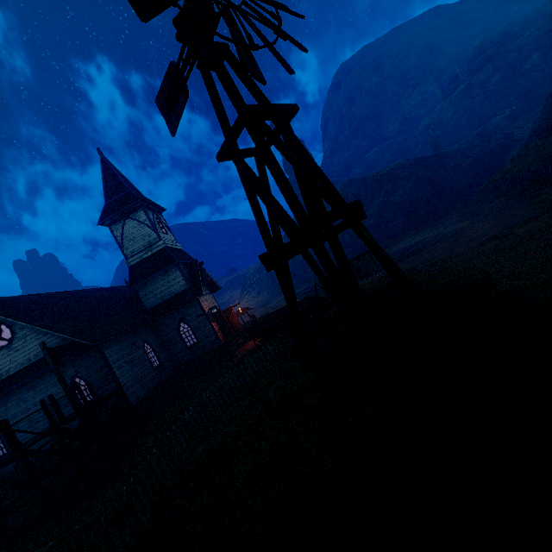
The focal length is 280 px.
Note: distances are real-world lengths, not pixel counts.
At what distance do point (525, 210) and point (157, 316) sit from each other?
24.1 metres

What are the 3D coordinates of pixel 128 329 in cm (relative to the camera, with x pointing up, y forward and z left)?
(-333, 1731, 928)

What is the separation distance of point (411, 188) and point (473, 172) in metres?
7.17

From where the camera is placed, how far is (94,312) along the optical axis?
18.6 m

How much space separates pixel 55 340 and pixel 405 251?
25478 mm

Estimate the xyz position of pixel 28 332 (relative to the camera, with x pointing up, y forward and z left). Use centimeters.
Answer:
(-312, 1523, 1369)

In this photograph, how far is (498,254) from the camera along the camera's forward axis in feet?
36.0

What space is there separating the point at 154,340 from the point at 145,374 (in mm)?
3273

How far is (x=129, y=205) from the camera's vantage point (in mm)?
20922

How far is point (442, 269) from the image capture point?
6879 mm

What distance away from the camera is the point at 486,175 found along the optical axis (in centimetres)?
3466

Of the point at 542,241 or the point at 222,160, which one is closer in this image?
the point at 222,160

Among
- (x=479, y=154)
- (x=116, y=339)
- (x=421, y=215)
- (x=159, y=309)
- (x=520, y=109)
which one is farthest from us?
(x=520, y=109)

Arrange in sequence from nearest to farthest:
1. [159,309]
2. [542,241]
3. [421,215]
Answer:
[542,241]
[159,309]
[421,215]

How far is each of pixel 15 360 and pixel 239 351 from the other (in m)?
12.6

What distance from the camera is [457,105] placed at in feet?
190

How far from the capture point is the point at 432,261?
15.3 metres

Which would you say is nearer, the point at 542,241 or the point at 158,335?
the point at 542,241

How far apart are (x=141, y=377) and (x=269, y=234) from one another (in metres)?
16.8

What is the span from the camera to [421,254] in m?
18.8

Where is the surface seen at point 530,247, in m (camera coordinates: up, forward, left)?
(1.00, 9.81, -9.06)

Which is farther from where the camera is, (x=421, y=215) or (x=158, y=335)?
(x=421, y=215)

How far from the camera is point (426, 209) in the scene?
35.4 m
